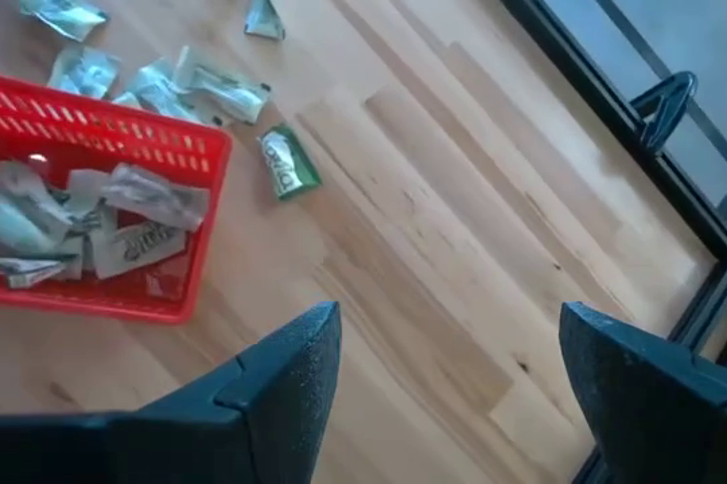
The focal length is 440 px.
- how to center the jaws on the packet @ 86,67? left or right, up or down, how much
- Left by 22.7 cm, up by 6.4 cm
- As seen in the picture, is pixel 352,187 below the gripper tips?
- No
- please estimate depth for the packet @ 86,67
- 28.5 cm
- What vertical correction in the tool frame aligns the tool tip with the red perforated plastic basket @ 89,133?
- Up by 2.6 cm
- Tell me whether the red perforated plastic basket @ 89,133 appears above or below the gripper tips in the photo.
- Above
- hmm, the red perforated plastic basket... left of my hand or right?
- Left
